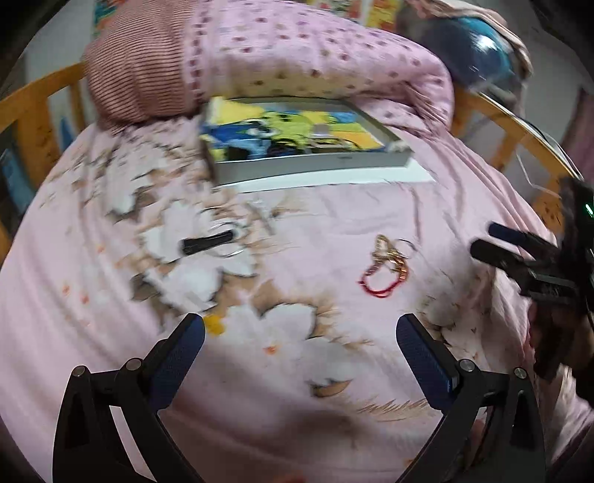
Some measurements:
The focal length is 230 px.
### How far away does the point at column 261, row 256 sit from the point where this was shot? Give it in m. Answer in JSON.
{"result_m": 0.208}

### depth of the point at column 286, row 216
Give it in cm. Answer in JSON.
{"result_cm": 24.5}

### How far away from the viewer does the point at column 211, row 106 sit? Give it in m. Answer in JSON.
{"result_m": 0.354}

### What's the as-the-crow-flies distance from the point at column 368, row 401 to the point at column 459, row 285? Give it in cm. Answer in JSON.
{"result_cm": 18.0}

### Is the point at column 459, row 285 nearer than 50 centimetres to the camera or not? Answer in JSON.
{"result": true}

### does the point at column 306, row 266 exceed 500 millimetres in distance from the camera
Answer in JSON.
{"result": false}

